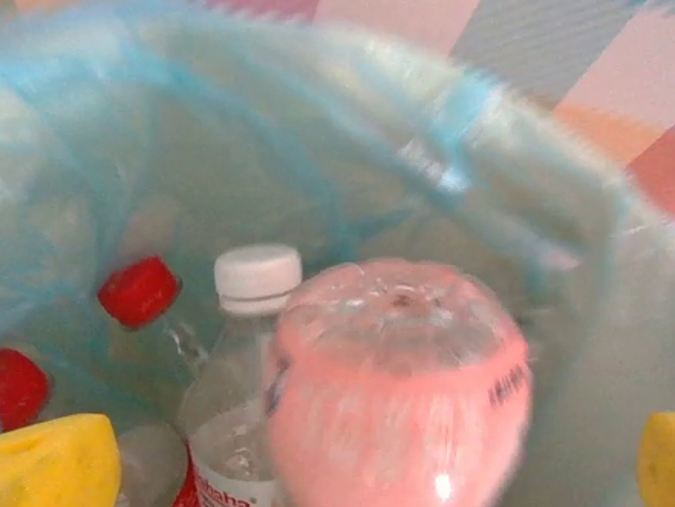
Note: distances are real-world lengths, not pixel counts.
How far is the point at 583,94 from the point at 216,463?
12.76 inches

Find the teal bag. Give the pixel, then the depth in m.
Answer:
(196, 140), 0.209 m

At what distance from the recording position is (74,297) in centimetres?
23.8

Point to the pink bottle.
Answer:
[397, 415]

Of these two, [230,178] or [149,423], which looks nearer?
[230,178]

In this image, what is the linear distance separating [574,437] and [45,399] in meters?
0.19

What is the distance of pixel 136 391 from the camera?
276mm

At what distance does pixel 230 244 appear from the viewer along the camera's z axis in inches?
10.58

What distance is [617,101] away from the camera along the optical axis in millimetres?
393

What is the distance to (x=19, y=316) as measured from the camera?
0.21 metres

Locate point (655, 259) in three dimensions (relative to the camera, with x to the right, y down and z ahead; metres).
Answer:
(0.104, 0.002, 0.191)

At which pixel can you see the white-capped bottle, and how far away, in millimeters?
[256, 281], 218 millimeters

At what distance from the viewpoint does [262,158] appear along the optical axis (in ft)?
0.74

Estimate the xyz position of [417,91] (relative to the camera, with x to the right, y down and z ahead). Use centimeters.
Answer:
(2.7, -5.5, 20.1)

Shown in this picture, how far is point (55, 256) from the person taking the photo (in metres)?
0.21

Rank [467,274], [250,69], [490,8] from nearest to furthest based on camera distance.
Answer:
1. [250,69]
2. [467,274]
3. [490,8]

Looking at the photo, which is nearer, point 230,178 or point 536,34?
point 230,178

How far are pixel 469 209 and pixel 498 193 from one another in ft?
0.06

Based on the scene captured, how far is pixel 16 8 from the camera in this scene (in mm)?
370

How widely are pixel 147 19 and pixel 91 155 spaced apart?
4.8 centimetres
